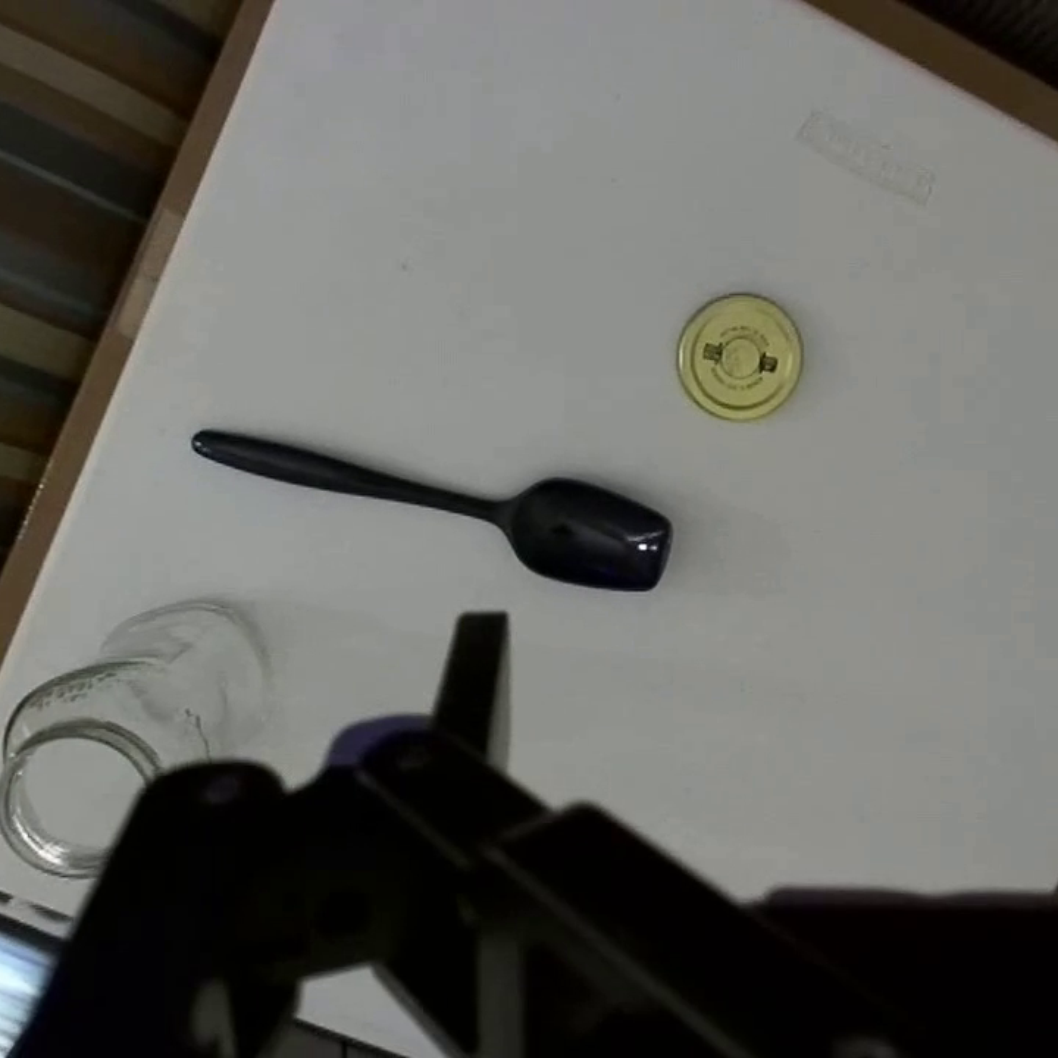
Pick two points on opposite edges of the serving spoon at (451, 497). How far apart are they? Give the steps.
Real size ≈ 24.2 cm
Endpoints: (217, 430), (667, 559)
Size in pixels = sqrt((667 - 217)^2 + (559 - 430)^2) = 468 px
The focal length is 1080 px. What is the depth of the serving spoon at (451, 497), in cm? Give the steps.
Distance from the camera = focal length * real size / size in pixels = 1080 * 24.2 / 468 = 55.8 cm
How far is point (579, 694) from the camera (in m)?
0.600
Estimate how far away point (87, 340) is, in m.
0.600
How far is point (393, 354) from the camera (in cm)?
55.8
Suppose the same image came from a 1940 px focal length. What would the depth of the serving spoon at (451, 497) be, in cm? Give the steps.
Distance from the camera = focal length * real size / size in pixels = 1940 * 24.2 / 468 = 100.3 cm
